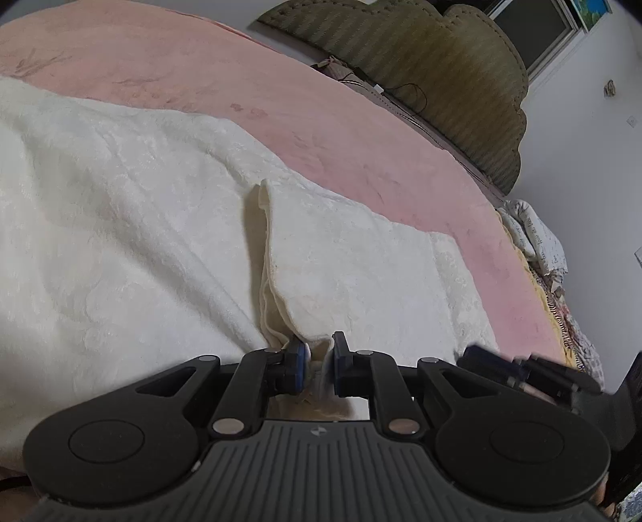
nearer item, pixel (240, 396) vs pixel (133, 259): Pixel (240, 396)
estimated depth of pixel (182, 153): 0.17 metres
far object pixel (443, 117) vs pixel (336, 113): Pixel (443, 117)
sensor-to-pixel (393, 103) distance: 1.30 metres
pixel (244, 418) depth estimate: 0.06 metres
